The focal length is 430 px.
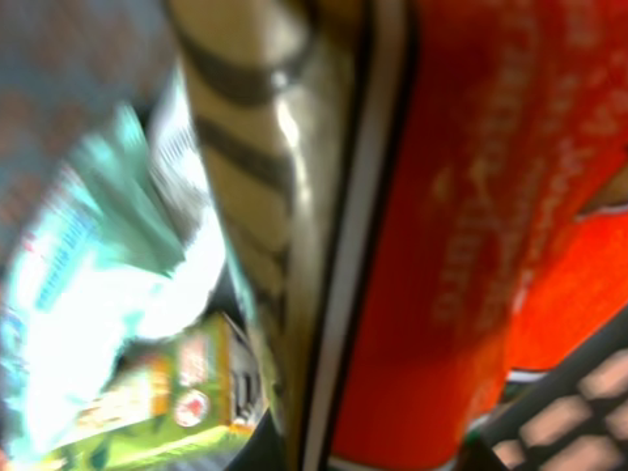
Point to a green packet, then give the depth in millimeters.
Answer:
(160, 391), 195 millimeters

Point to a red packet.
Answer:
(526, 196)

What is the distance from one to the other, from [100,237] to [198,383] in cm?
7.6

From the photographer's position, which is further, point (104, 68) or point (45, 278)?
point (45, 278)

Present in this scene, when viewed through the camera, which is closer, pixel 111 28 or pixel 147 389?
pixel 111 28

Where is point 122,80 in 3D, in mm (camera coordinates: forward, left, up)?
(169, 72, 59)

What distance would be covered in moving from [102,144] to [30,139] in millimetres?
29

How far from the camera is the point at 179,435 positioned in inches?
7.13

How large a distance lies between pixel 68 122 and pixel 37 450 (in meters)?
0.139

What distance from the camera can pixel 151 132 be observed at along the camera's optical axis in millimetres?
189

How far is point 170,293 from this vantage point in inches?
7.26

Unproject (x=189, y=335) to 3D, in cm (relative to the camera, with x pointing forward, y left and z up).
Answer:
(21.3, 6.0, -4.9)

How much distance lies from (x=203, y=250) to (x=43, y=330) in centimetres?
7.4

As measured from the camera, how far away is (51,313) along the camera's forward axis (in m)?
0.183

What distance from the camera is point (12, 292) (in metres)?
0.201

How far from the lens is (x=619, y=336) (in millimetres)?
179

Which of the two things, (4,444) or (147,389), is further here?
(4,444)

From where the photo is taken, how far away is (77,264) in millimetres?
173

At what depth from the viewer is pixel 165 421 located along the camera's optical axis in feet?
0.610
